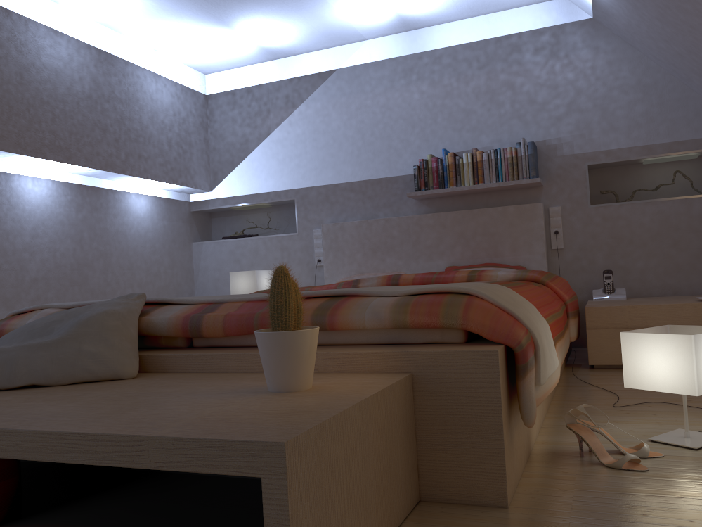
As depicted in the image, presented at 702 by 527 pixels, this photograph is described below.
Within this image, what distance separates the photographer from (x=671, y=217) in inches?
157

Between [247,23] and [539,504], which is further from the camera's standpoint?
[247,23]

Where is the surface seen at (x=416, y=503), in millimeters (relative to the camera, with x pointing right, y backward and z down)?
(154, -1465, 563)

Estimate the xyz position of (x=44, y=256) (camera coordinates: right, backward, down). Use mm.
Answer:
(-1949, -3960, -45)

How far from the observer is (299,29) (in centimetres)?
451

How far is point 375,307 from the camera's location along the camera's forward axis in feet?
5.41

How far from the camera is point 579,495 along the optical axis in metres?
1.47

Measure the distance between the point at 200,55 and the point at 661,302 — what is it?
3742 mm

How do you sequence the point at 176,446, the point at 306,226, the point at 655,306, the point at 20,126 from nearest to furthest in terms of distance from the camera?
the point at 176,446
the point at 655,306
the point at 20,126
the point at 306,226

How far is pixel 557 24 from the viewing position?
4.27 m

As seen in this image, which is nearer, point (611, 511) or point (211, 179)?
point (611, 511)

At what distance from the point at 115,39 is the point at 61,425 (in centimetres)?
391

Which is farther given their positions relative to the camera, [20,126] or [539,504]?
[20,126]

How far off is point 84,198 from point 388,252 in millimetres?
2167

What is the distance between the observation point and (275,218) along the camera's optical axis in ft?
17.8

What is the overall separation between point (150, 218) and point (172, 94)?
99 centimetres

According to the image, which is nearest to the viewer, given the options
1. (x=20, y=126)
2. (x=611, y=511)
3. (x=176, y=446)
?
(x=176, y=446)

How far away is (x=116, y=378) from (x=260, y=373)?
393 mm

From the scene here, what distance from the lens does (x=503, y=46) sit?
4.40 m

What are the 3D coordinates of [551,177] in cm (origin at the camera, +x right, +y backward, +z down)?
(138, -428, -59)

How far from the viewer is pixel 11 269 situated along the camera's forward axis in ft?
12.2

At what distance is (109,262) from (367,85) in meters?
2.33

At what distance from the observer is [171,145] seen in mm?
4867
